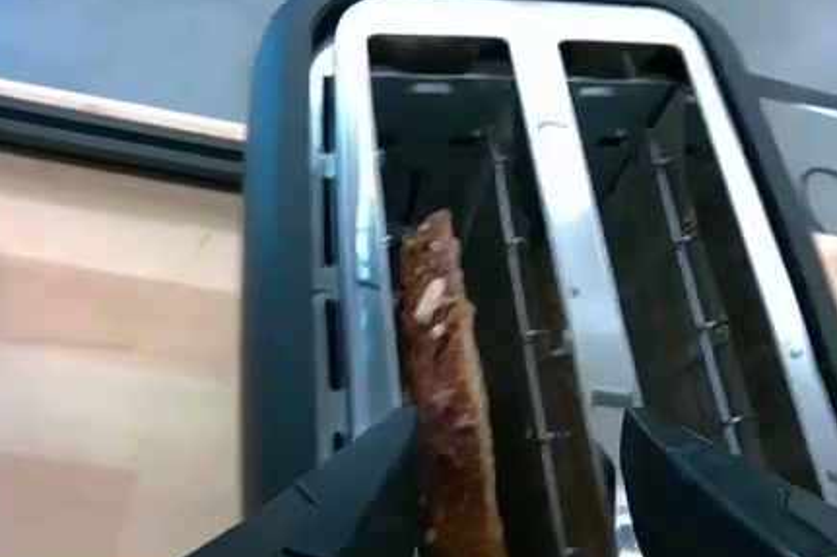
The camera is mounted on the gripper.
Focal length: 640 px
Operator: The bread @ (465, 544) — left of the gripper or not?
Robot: yes
